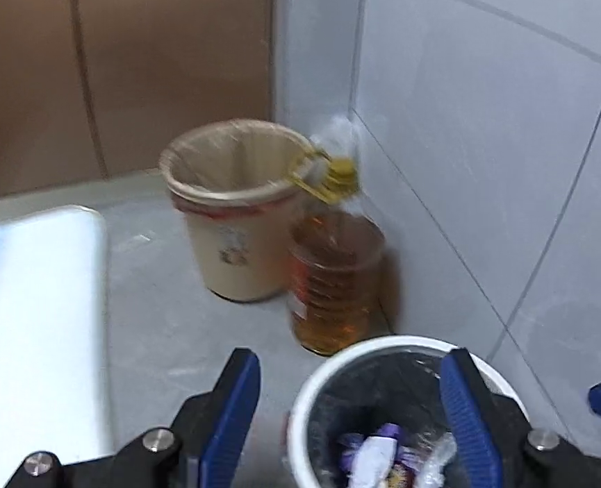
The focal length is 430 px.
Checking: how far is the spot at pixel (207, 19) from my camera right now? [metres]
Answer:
0.83 metres
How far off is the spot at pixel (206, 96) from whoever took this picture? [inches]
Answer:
38 inches
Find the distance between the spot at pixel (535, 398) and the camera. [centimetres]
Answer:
38 centimetres
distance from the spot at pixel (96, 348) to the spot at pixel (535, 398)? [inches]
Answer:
16 inches
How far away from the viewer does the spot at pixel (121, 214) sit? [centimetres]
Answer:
107 centimetres
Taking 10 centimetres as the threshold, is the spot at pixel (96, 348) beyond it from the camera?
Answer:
yes
